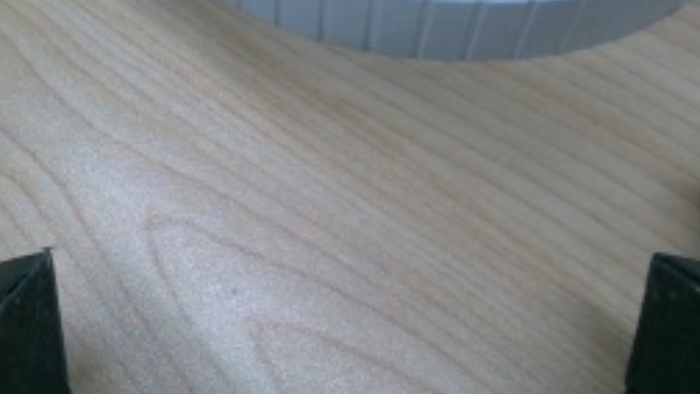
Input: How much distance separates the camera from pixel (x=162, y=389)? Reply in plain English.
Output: I'd say 0.091 meters.
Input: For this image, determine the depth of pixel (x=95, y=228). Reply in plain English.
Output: I'd say 0.104 meters.
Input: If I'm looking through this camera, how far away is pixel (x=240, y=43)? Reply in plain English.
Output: Maybe 0.130 meters.
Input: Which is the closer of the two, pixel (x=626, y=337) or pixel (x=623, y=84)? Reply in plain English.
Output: Pixel (x=626, y=337) is closer.
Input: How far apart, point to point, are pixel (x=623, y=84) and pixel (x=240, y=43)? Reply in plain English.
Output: I'd say 0.080 meters.
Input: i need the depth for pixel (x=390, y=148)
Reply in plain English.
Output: About 0.119 meters.
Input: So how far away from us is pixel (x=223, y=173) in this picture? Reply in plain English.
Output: About 0.113 meters.
